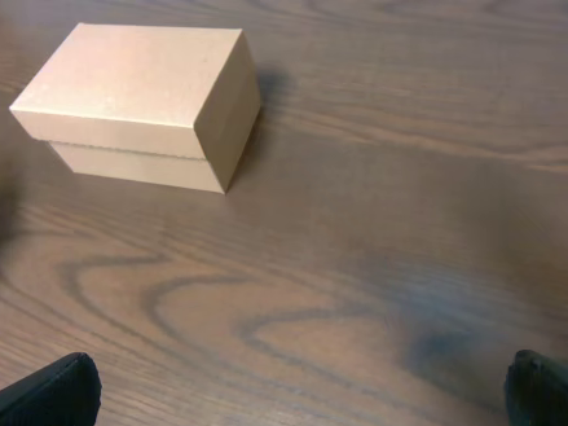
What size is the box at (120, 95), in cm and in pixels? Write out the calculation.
Real size ~ 22.4 cm
Endpoints: (29, 83), (256, 114)
Apparent size = sqrt((256 - 29)**2 + (114 - 83)**2) = 229 px
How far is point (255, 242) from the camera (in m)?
0.401
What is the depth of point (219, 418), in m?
0.324
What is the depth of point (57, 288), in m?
0.404
